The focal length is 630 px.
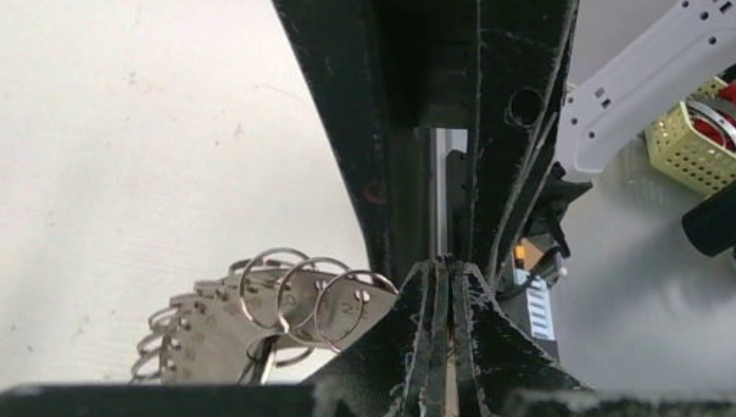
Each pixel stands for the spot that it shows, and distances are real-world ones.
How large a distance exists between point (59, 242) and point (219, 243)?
10.6 centimetres

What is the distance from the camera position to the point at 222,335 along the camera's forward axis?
0.628 ft

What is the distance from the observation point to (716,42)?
40.9 centimetres

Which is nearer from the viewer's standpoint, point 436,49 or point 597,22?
point 436,49

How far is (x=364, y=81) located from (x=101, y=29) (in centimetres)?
49.4

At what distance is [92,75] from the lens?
21.38 inches

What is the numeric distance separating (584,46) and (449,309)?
30.74 inches

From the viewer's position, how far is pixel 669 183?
2.756ft

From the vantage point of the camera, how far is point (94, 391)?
0.119 ft

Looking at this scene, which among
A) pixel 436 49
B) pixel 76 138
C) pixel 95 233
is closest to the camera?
pixel 436 49

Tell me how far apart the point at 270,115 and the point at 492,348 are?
53.1cm

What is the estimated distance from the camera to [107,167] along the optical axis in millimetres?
502

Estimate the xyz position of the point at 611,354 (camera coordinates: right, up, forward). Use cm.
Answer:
(25.0, -15.0, 61.3)

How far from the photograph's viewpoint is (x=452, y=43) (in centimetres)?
16.9

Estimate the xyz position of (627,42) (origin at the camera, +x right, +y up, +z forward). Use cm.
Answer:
(34.7, 22.3, 79.3)

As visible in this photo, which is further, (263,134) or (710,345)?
(710,345)

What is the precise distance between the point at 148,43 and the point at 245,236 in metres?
0.21

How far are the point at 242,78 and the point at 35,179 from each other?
205 millimetres

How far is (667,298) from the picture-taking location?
2.289ft

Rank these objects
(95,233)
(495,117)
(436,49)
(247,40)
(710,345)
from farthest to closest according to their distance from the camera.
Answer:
1. (710,345)
2. (247,40)
3. (95,233)
4. (436,49)
5. (495,117)

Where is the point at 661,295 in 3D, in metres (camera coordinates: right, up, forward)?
(0.348, -0.104, 0.699)

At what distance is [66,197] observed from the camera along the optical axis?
0.48 m

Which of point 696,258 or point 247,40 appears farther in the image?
point 696,258
